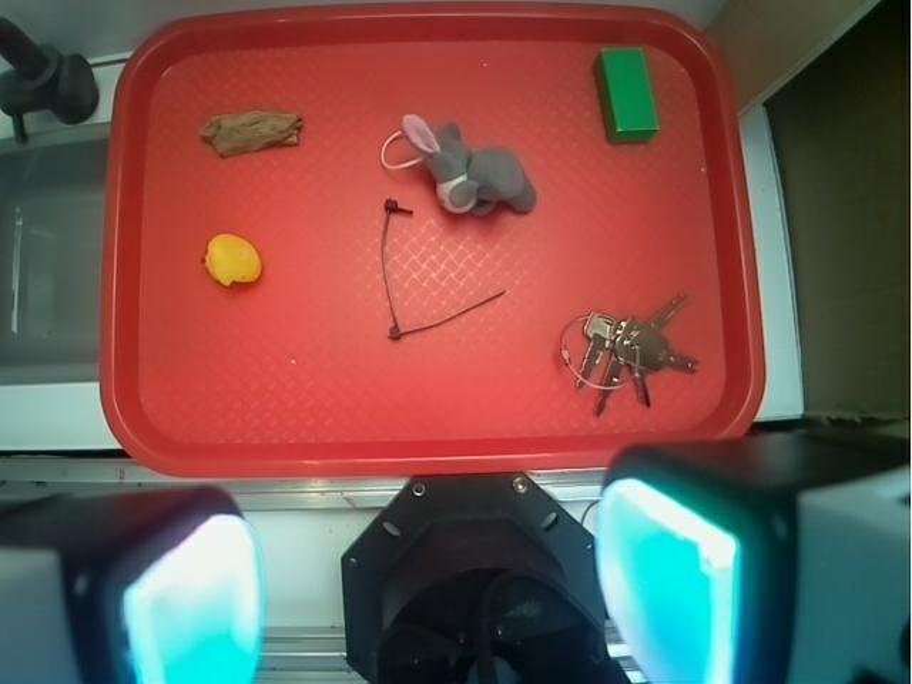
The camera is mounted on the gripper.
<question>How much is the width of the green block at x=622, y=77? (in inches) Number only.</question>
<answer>1.3</answer>
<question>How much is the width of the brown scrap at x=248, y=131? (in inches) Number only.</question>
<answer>1.0</answer>
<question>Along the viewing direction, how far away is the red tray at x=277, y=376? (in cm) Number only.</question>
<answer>29.7</answer>
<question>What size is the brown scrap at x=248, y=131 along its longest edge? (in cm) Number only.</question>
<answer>6.5</answer>
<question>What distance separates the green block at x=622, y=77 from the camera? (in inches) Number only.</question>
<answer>12.0</answer>
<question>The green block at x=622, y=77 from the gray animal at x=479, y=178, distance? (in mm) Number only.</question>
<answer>138</answer>
